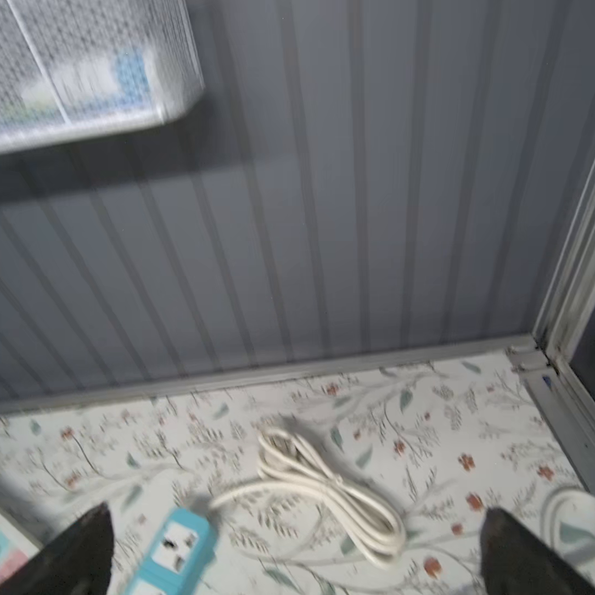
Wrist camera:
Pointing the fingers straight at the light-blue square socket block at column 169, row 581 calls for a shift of 4.4 inches left and 10.3 inches down.
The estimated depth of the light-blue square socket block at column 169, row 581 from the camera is 13.1 inches.
